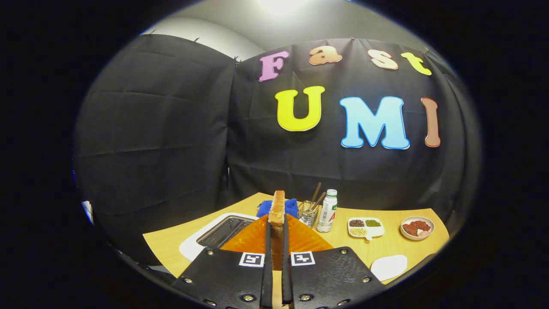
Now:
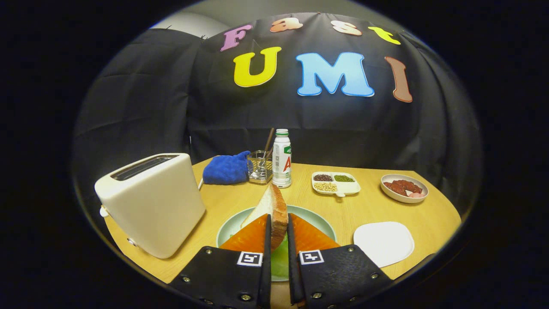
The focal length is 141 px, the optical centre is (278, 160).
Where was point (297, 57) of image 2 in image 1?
[341, 102]
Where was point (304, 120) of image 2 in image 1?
[345, 172]
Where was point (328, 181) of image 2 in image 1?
[361, 227]
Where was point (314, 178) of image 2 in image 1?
[349, 224]
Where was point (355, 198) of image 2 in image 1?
[379, 239]
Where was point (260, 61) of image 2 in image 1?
[303, 102]
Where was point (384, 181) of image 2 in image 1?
[404, 224]
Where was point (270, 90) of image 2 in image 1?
[314, 135]
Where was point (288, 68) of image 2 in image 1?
[331, 112]
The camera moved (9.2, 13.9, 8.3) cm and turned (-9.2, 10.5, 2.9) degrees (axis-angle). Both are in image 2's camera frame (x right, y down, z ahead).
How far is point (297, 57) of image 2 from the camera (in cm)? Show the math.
Same point in image 1: (341, 102)
Lens distortion: too large to triangulate
Depth ~ 51.5 cm
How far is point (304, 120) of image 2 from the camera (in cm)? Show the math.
Same point in image 1: (345, 172)
Lens distortion: too large to triangulate
Depth ~ 60.0 cm
